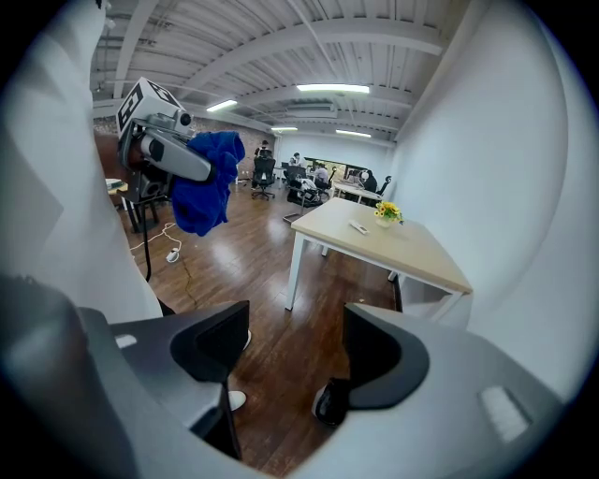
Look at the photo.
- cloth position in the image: [205, 193]
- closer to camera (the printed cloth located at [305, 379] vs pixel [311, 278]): No printed cloth in this image.
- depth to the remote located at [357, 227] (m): 0.74
